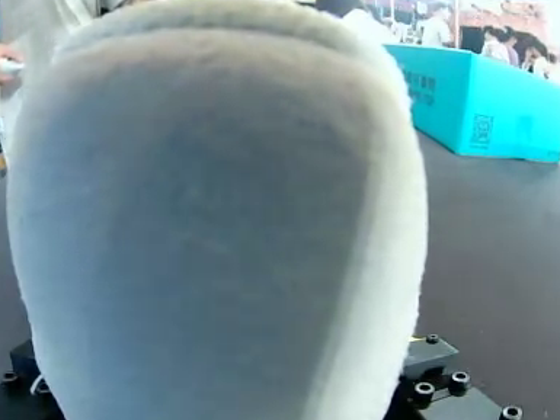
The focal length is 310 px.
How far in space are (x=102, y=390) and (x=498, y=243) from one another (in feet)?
0.849

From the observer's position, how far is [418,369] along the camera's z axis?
6.7 centimetres

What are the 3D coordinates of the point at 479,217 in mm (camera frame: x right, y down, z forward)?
(179, 6, 231)

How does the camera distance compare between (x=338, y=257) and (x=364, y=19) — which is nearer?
(x=338, y=257)

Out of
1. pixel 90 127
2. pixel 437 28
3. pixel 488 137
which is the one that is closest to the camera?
pixel 90 127

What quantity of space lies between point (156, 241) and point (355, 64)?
0.037 m

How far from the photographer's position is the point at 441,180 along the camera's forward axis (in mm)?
293

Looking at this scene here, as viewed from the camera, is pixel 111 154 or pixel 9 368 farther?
pixel 9 368

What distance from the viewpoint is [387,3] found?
14.218 ft

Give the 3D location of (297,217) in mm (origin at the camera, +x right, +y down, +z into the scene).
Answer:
(2, 1, 38)

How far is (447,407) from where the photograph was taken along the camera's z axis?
5.4 cm

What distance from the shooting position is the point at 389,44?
0.513 m

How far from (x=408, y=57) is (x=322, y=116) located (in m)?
0.539

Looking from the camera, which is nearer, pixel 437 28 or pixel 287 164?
pixel 287 164

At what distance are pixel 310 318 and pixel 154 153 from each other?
0.096 feet

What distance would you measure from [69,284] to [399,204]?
0.049 m

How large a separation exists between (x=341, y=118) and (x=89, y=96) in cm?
3.3

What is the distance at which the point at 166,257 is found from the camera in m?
0.035

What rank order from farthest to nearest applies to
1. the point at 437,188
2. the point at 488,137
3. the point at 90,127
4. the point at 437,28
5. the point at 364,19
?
the point at 437,28 → the point at 364,19 → the point at 488,137 → the point at 437,188 → the point at 90,127

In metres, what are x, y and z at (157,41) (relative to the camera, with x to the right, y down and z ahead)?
(-0.016, -0.024, 0.035)

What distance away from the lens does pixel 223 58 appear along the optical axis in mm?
36

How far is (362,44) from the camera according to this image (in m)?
0.042

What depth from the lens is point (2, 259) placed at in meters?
0.162
